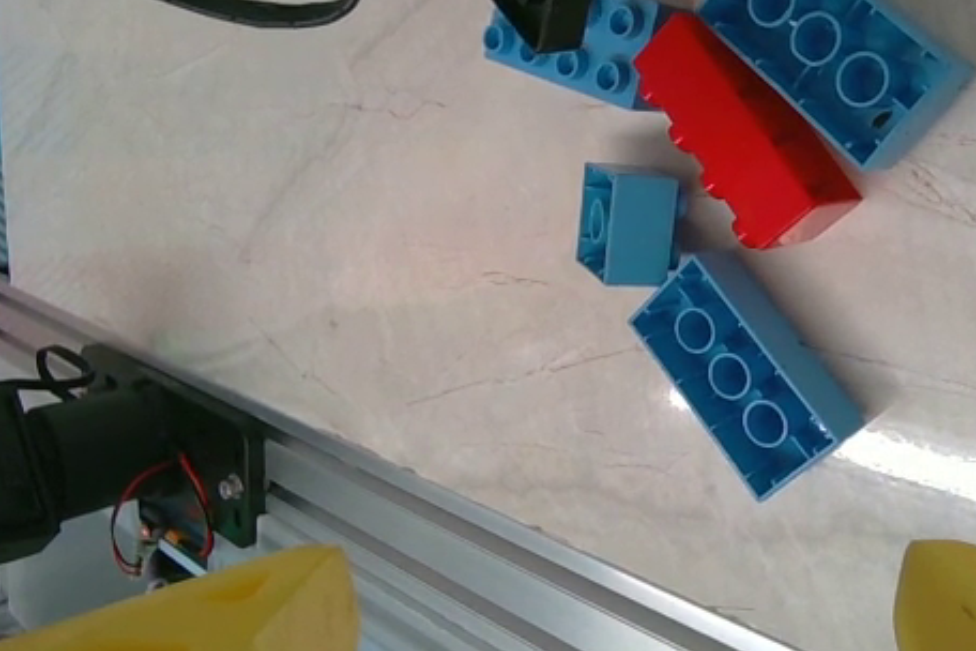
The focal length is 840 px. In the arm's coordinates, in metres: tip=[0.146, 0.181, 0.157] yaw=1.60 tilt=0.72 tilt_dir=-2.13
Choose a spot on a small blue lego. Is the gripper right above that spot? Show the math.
Small blue lego: at (630, 223)
Where the gripper would land: (968, 360)
Gap right in the picture ≈ -0.083 m
Gap up in the picture ≈ 0.035 m
Picture right, in the arm's axes = (cos(yaw), sin(yaw)) = (cos(1.60), sin(1.60)) = (-0.029, 1.000)
Picture up, in the arm's axes = (-sin(yaw), cos(yaw)) = (-1.000, -0.029)
Move = gap right * picture right + gap up * picture up = -0.083 * (-0.029, 1.000) + 0.035 * (-1.000, -0.029) = (-0.033, -0.084) m
New position = tip + move = (0.146, 0.181) + (-0.033, -0.084) = (0.113, 0.097) m
Length of the move = sqrt((-0.033)^2 + (-0.084)^2) = 0.090 m
Lined up (within 0.02 m)? 0.090 >= 0.02, so no
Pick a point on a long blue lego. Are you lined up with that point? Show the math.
Long blue lego: at (750, 377)
Where the gripper would land: (968, 360)
Gap right in the picture ≈ -0.050 m
Gap up in the picture ≈ -0.006 m
Picture right, in the arm's axes = (cos(yaw), sin(yaw)) = (cos(1.60), sin(1.60)) = (-0.029, 1.000)
Picture up, in the arm's axes = (-sin(yaw), cos(yaw)) = (-1.000, -0.029)
Move = gap right * picture right + gap up * picture up = -0.050 * (-0.029, 1.000) + (-0.006) * (-1.000, -0.029) = (0.007, -0.050) m
New position = tip + move = (0.146, 0.181) + (0.007, -0.050) = (0.153, 0.131) m
Length of the move = sqrt(0.007^2 + (-0.050)^2) = 0.050 m
Lined up (within 0.02 m)? 0.050 >= 0.02, so no
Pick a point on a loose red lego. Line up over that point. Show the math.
Loose red lego: at (750, 148)
Where the gripper would land: (968, 360)
Gap right in the picture ≈ -0.044 m
Gap up in the picture ≈ 0.054 m
Picture right, in the arm's axes = (cos(yaw), sin(yaw)) = (cos(1.60), sin(1.60)) = (-0.029, 1.000)
Picture up, in the arm's axes = (-sin(yaw), cos(yaw)) = (-1.000, -0.029)
Move = gap right * picture right + gap up * picture up = -0.044 * (-0.029, 1.000) + 0.054 * (-1.000, -0.029) = (-0.053, -0.046) m
New position = tip + move = (0.146, 0.181) + (-0.053, -0.046) = (0.093, 0.135) m
Length of the move = sqrt((-0.053)^2 + (-0.046)^2) = 0.070 m
Lined up before moving (within 0.02 m)? 0.070 >= 0.02, so no
